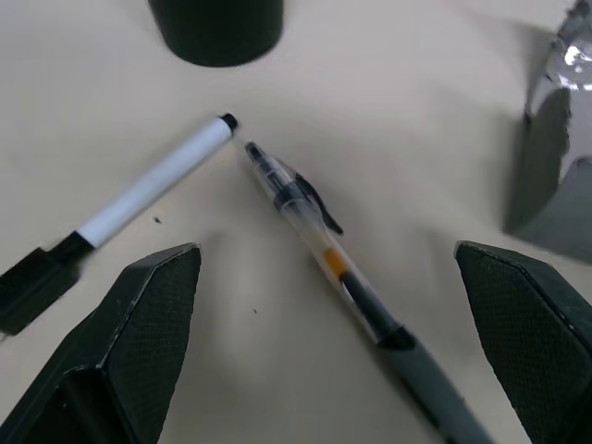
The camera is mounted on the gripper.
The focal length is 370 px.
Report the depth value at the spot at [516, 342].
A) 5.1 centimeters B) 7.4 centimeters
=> B
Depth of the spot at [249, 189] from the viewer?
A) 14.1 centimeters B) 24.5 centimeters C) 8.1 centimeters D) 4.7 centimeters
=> A
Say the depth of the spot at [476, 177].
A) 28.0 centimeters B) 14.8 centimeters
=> B
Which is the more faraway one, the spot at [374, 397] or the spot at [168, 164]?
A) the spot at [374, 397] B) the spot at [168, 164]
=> B
